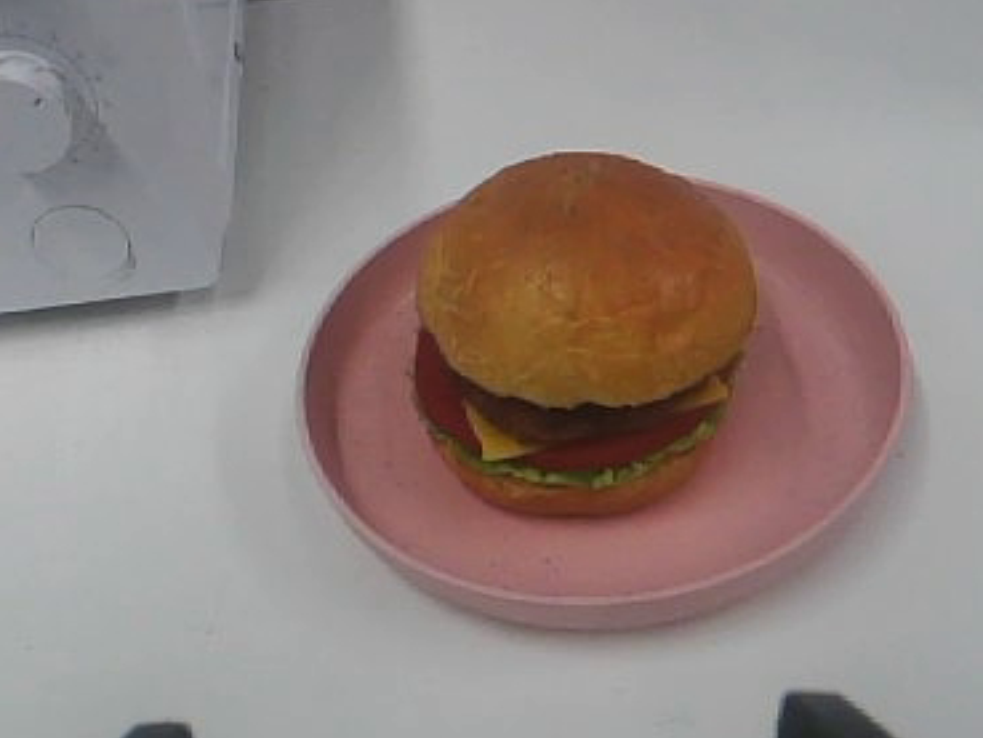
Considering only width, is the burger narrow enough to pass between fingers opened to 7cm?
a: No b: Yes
a
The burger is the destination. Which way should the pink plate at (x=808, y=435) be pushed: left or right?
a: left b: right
a
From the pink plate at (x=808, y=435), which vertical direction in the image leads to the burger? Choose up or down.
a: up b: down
a
